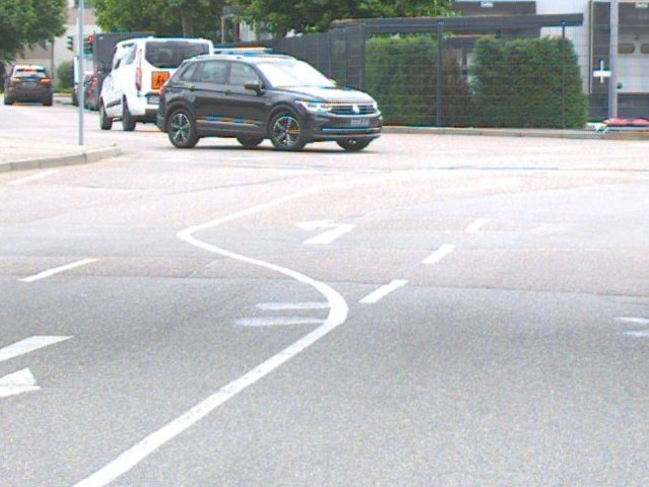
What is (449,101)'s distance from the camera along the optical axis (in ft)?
228

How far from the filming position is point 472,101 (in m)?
69.1

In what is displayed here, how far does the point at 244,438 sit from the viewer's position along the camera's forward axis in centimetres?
1546

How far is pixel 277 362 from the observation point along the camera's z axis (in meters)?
19.1

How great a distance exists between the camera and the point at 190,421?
51.9ft

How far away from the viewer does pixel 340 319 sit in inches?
903

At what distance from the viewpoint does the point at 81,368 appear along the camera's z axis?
60.7ft

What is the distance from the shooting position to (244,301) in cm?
2456

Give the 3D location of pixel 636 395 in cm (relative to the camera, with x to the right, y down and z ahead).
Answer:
(162, 78, 1805)

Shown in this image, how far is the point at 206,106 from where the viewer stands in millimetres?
61125
